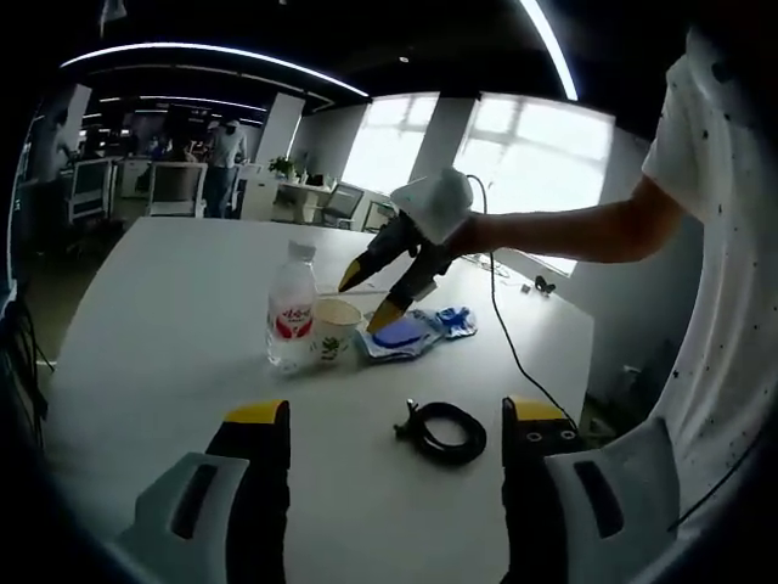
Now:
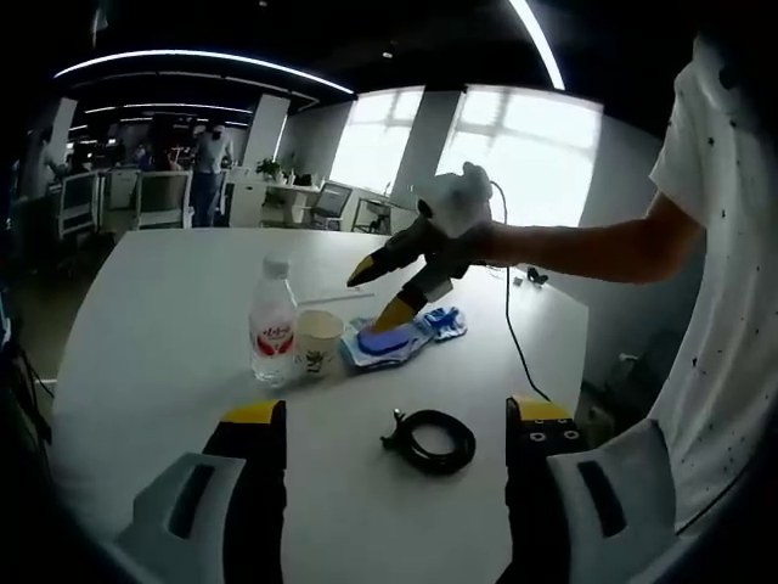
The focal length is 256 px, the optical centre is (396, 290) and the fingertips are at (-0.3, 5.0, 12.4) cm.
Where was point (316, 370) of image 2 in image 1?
[331, 357]
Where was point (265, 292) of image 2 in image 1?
[288, 275]
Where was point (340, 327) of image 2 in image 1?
[358, 317]
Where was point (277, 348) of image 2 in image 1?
[296, 331]
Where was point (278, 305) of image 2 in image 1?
[300, 289]
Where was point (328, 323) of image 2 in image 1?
[346, 311]
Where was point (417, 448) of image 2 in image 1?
[429, 438]
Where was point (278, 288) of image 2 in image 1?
[302, 271]
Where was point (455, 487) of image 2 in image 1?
[467, 478]
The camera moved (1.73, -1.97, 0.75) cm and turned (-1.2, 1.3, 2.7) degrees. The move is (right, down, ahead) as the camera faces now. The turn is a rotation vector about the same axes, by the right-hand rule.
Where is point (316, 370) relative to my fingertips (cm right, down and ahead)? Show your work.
Match in image 1: (331, 357)
Lens distortion: too large to triangulate
Estimated depth ≈ 33.2 cm
Right of the camera ≈ -11.1 cm
Down from the camera ≈ 11.1 cm
Offset = (right, down, depth) − fingertips = (-11.1, 11.1, 33.2) − (-0.3, 5.0, 12.4) = (-10.8, 6.1, 20.8) cm
Between the fingers? no
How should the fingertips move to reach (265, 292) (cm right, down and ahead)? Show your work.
Match in image 1: (288, 275)
Lens distortion: too large to triangulate
Estimated depth ≈ 25.0 cm
Right of the camera ≈ -14.1 cm
Down from the camera ≈ 0.3 cm
Offset = (right, down, depth) − fingertips = (-14.1, 0.3, 25.0) − (-0.3, 5.0, 12.4) = (-13.8, -4.7, 12.6) cm
Between the fingers? no
